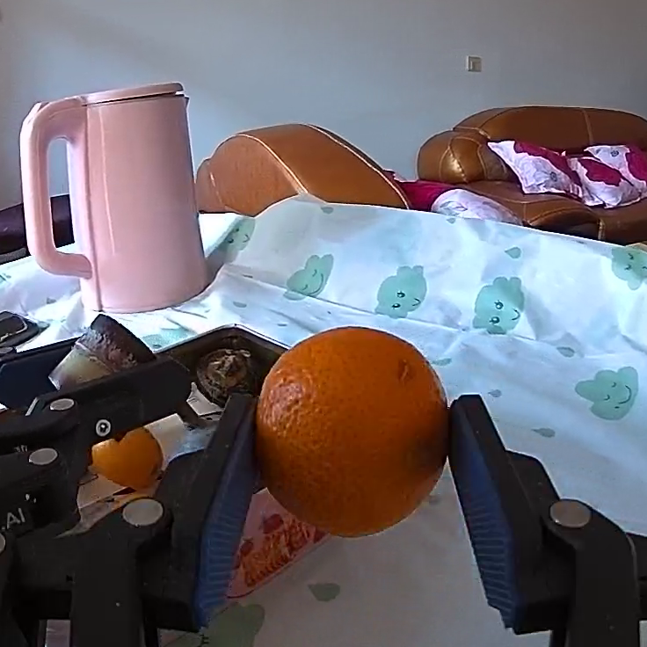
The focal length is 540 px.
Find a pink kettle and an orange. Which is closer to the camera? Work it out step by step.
Pink kettle: at (136, 257), depth ≈ 48.8 cm
Orange: at (352, 408), depth ≈ 10.4 cm
Compare the depths: 10.4 < 48.8
Answer: orange
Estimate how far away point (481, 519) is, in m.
0.086
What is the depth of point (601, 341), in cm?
39.7
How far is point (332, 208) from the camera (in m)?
0.578
